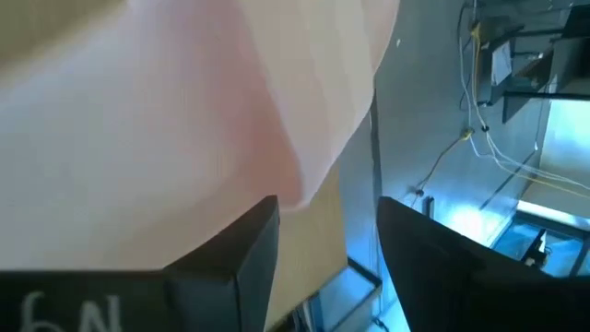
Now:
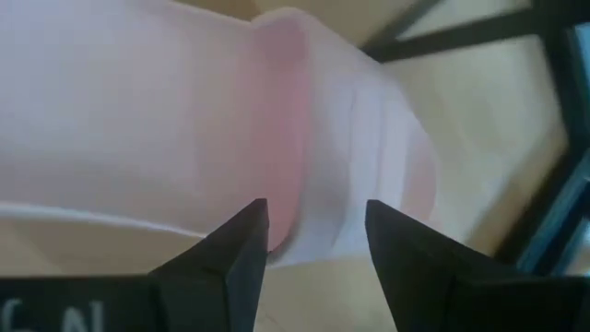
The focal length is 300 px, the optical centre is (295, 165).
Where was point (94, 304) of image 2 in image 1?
on the gripper
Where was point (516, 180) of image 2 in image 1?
out of view
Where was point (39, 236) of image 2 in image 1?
out of view
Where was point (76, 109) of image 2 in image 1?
out of view
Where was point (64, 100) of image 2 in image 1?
out of view
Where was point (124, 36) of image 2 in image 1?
out of view
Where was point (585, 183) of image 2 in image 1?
out of view
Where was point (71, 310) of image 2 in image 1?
on the gripper
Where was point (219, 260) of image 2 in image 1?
on the gripper
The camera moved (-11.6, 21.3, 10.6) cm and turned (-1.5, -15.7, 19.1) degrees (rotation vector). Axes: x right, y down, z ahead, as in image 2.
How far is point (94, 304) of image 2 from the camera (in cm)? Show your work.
Match in image 1: it moves with the camera, so can't triangulate
Estimated depth: about 3.5 cm
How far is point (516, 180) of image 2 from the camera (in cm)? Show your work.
Match in image 1: out of view, so can't triangulate
Estimated depth: about 27.5 cm
